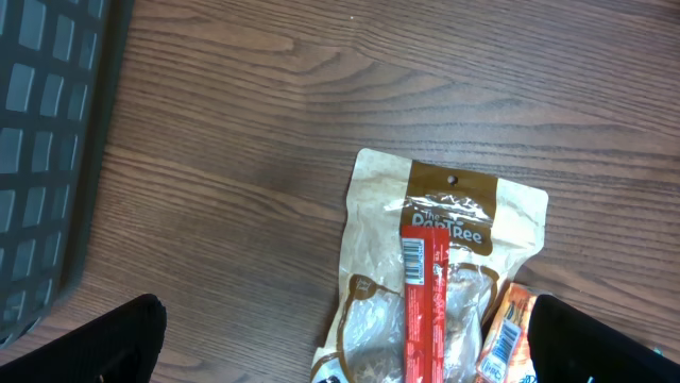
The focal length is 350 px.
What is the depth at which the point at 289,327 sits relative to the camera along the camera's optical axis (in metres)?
0.293

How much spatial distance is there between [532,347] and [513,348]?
19.5 cm

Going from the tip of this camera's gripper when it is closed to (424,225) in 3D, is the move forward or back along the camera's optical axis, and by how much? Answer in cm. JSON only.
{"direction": "forward", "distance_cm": 16.1}

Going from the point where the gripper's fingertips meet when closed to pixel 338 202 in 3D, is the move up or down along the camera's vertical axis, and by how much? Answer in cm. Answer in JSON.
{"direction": "up", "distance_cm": 2.5}

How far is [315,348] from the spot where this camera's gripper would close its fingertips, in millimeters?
222

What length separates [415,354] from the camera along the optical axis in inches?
9.87

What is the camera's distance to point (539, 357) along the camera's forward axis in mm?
83

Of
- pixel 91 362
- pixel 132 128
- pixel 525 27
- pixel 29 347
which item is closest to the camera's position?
pixel 91 362

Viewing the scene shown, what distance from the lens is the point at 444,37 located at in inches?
10.62

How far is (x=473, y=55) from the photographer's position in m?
0.269

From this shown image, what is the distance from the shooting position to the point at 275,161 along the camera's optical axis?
0.284 m

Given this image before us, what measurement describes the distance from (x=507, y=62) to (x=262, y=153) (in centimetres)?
20.7

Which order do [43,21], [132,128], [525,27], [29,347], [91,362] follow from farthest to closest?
[29,347]
[132,128]
[525,27]
[43,21]
[91,362]

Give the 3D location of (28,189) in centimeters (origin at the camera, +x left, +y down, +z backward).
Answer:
(19.5, -0.2, -21.3)

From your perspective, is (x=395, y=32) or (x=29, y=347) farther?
(x=29, y=347)

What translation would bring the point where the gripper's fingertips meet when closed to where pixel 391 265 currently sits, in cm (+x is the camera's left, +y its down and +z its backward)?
(-3.8, 2.1, -16.4)

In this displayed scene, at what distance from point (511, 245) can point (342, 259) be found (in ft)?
0.426

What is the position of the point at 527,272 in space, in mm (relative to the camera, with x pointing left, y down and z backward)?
(-151, 65, -279)

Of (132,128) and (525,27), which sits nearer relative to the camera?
(525,27)

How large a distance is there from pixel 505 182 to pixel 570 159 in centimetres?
5.4

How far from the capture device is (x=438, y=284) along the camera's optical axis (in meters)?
0.244

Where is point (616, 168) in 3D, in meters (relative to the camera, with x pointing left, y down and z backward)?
(-0.217, -0.019, -0.269)

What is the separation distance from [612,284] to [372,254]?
0.197 m

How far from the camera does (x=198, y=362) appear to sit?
0.301 m

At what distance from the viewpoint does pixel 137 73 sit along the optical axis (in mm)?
285

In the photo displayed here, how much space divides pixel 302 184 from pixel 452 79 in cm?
14.6

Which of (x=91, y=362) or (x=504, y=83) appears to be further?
(x=504, y=83)
